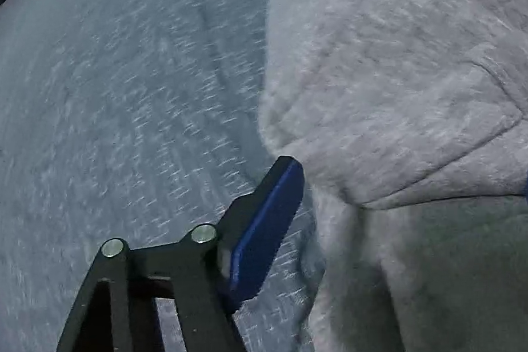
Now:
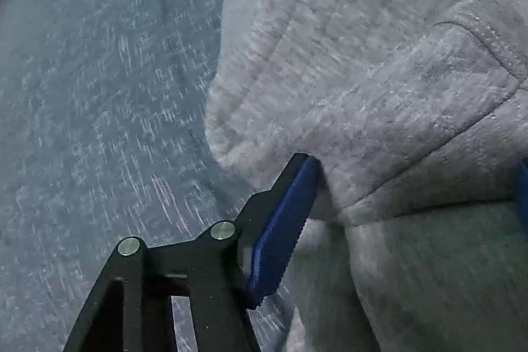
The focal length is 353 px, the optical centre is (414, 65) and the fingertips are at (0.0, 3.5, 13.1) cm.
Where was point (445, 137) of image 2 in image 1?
[464, 150]
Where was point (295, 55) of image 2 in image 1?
[341, 71]
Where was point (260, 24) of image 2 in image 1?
[311, 43]
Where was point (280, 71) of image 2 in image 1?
[327, 83]
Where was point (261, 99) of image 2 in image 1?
[309, 105]
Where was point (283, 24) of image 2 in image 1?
[330, 45]
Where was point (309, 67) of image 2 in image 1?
[352, 82]
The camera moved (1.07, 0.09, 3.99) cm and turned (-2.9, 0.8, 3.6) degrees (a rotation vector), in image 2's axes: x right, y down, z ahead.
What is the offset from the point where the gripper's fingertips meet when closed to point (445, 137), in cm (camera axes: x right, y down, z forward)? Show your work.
In image 1: (464, 150)
Lens distortion: too large to triangulate
Depth ≈ 11.3 cm
Right of the camera = (x - centre x) * depth / focal length = (445 - 414) * 11.3 / 353 = 1.0 cm
Down from the camera = (y - centre y) * depth / focal length = (137 - 65) * 11.3 / 353 = 2.3 cm
From the fingertips = (right, down, depth) - fingertips = (1.0, 2.3, 11.3) - (0.0, 3.5, 13.1) = (1.0, -1.2, -1.8) cm
Between the fingers? maybe
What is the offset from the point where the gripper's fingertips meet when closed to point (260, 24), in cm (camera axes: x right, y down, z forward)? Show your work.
In image 1: (311, 43)
Lens distortion: too large to triangulate
Depth ≈ 16.0 cm
Right of the camera ≈ -7.5 cm
Down from the camera ≈ -2.0 cm
From the fingertips = (right, down, depth) - fingertips = (-7.5, -2.0, 16.0) - (0.0, 3.5, 13.1) = (-7.5, -5.5, 2.9) cm
Between the fingers? no
